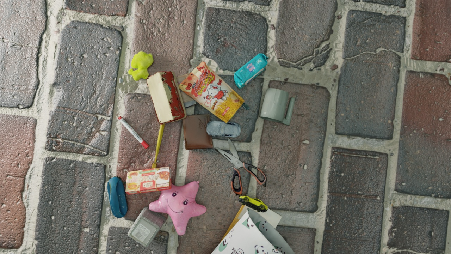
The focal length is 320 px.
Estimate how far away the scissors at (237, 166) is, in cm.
114.3
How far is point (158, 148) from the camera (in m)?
1.124
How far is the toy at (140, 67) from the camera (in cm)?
112.8
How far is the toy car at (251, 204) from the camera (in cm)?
111.7
